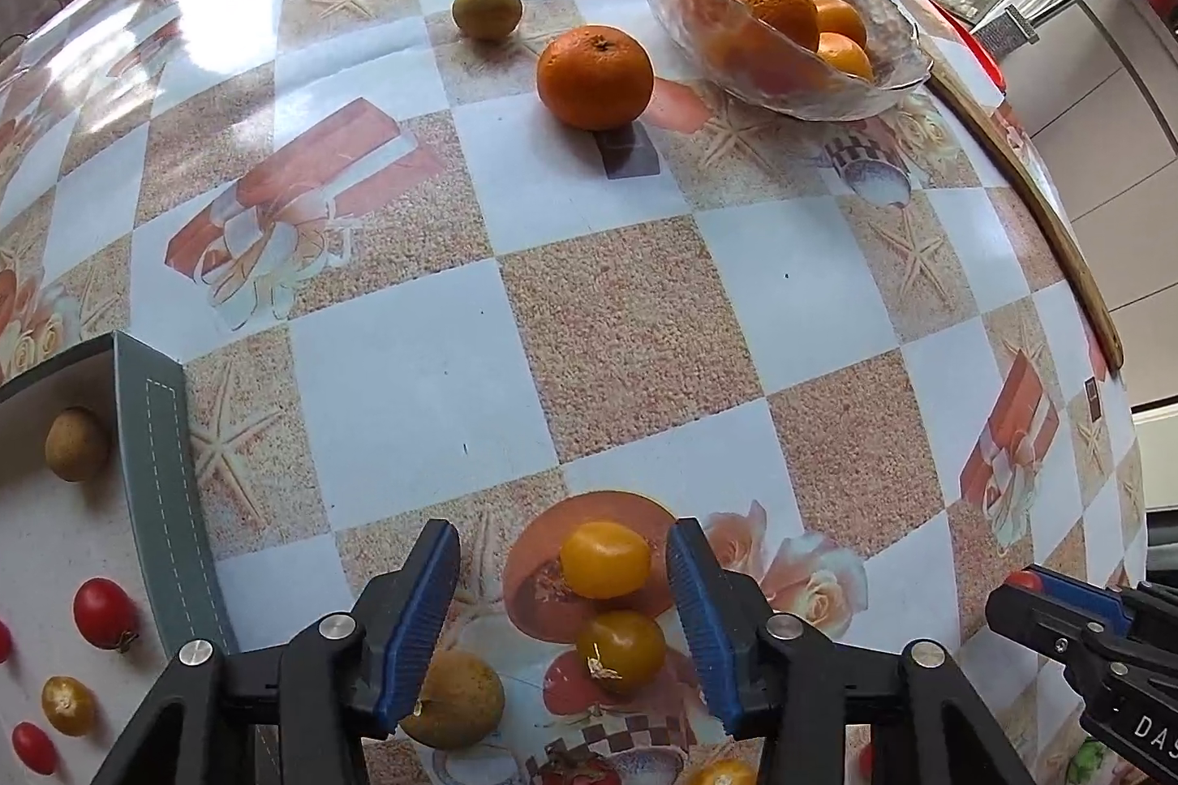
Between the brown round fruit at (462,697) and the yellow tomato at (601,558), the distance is 4.8cm.
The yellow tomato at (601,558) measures 2.2cm across.
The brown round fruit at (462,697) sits 10.0cm from the camera.
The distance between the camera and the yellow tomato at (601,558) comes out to 11.6cm.
